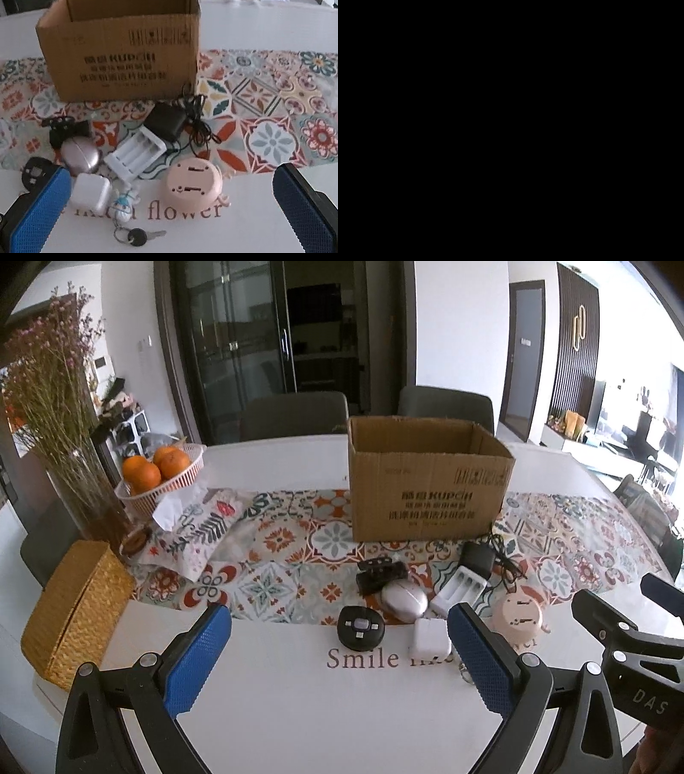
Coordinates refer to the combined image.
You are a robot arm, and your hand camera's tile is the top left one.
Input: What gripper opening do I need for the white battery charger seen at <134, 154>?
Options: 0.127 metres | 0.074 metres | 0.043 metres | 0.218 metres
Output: 0.074 metres
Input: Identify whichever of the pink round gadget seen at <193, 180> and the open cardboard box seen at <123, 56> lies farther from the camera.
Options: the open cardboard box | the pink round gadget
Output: the open cardboard box
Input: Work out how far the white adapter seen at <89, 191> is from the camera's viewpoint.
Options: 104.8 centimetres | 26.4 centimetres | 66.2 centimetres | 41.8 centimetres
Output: 26.4 centimetres
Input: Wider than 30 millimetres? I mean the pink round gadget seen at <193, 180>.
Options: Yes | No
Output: Yes
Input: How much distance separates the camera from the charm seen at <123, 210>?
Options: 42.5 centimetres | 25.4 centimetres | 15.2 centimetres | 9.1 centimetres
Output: 25.4 centimetres
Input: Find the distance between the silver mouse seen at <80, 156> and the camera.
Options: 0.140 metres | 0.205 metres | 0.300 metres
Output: 0.300 metres
